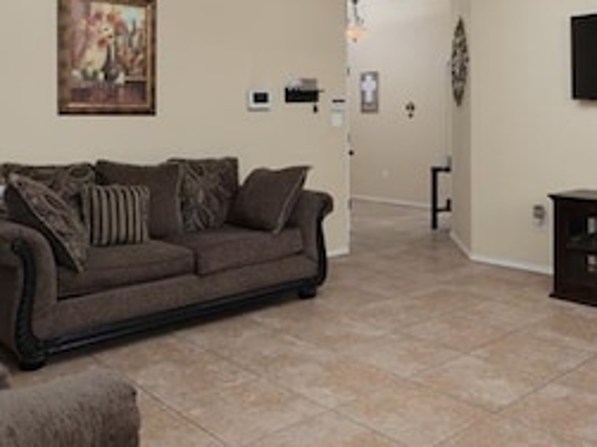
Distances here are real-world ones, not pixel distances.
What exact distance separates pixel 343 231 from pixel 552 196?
2.00m

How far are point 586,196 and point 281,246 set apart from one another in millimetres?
2039

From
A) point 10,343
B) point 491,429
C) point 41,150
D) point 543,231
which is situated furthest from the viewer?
point 543,231

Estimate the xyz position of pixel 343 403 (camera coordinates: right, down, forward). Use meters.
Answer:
(0.20, 0.75, 3.08)

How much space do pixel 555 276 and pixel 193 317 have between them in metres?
2.39

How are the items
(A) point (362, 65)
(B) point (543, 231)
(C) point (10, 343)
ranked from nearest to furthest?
(C) point (10, 343) → (B) point (543, 231) → (A) point (362, 65)

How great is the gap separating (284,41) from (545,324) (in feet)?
9.51

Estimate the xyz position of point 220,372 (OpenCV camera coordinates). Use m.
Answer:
(-0.38, 0.70, 3.47)

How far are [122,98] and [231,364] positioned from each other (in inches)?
79.2

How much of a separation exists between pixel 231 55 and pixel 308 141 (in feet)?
3.33

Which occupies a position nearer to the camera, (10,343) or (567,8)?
(10,343)

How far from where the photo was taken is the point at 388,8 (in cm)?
898

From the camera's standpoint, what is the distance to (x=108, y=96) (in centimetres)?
445

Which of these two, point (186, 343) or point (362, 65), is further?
point (362, 65)

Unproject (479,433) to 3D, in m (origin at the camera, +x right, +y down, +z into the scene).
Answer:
(0.71, 0.79, 2.77)

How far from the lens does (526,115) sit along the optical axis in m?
5.19

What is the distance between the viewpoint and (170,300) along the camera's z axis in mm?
3933

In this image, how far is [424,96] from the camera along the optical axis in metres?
8.57

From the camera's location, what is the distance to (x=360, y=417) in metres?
2.94

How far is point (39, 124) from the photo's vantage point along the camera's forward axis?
4.18 m

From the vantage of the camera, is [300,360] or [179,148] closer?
[300,360]

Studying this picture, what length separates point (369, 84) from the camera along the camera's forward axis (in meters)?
9.31

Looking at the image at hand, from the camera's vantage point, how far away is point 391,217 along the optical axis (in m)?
8.14
